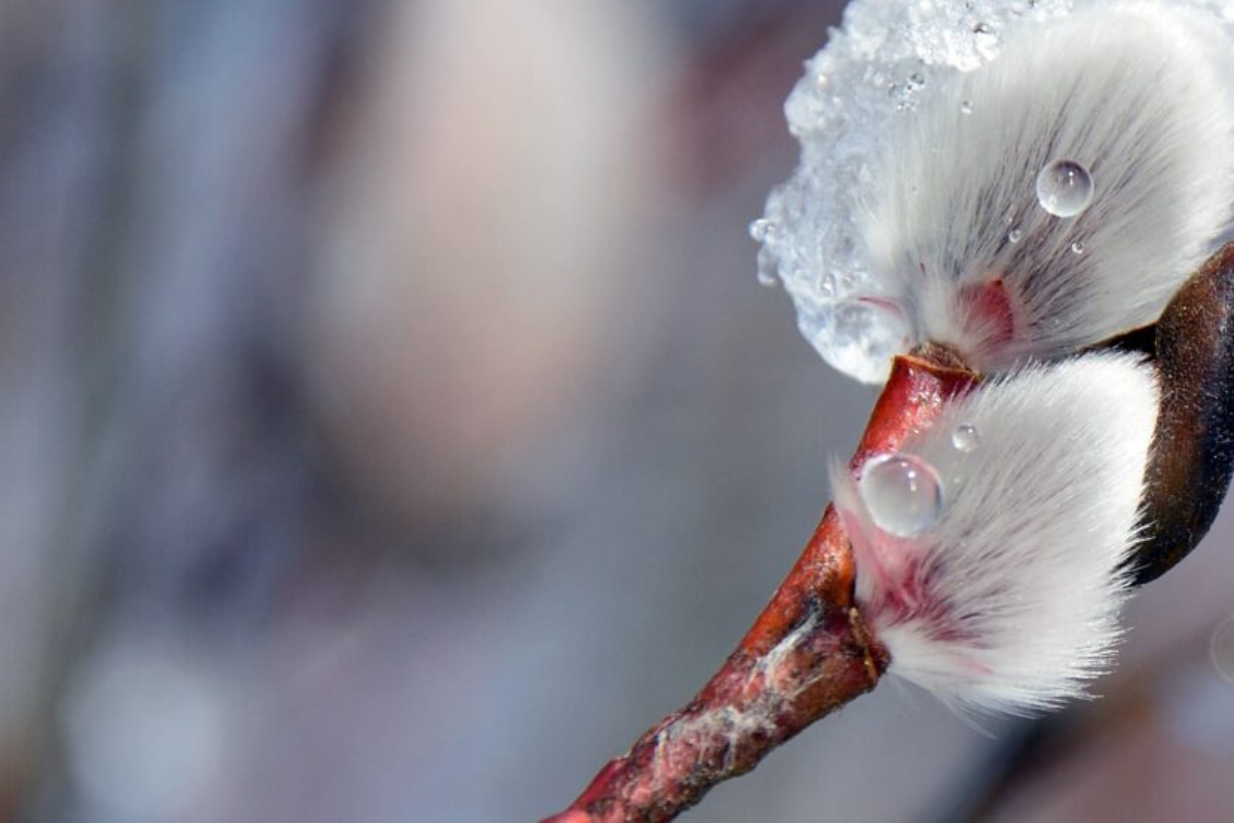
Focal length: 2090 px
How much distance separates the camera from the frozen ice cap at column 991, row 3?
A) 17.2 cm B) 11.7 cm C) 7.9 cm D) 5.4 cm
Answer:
D)
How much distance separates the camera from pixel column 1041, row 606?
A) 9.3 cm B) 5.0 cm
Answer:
B)
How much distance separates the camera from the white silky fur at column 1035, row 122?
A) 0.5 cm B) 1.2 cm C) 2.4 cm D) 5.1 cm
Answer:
D)
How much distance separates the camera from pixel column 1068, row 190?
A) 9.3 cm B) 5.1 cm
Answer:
B)
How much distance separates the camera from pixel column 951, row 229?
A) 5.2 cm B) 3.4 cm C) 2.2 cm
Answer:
A)
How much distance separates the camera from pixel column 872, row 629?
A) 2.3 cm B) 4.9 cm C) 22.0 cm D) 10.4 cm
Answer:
B)
